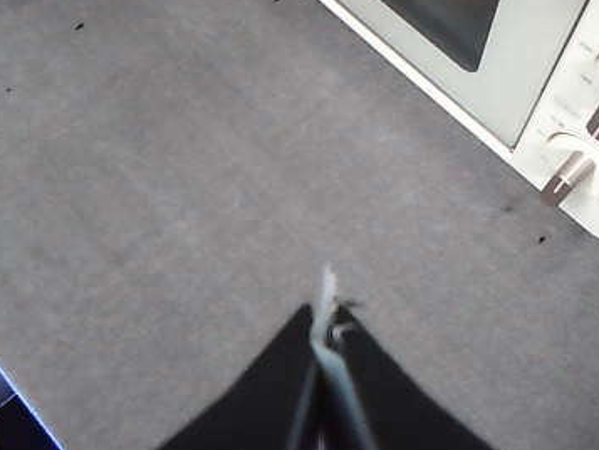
[INFO] measured depth of the point at x=195, y=116: 44 centimeters.
[INFO] the point at x=212, y=235 distance to camera: 42 centimeters.
[INFO] the point at x=86, y=435 camera range: 39 centimeters.
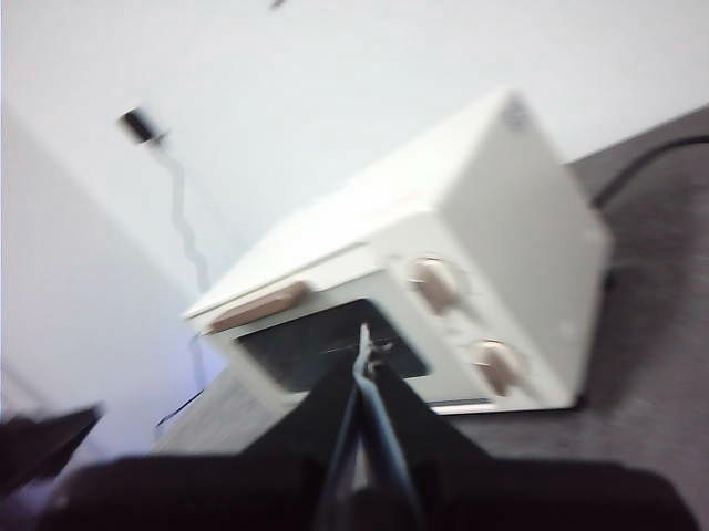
[INFO] measured depth of the point at x=214, y=159: 111 centimeters.
[INFO] the point at x=65, y=110 distance to camera: 124 centimeters.
[INFO] the point at x=102, y=270 camera range: 141 centimeters.
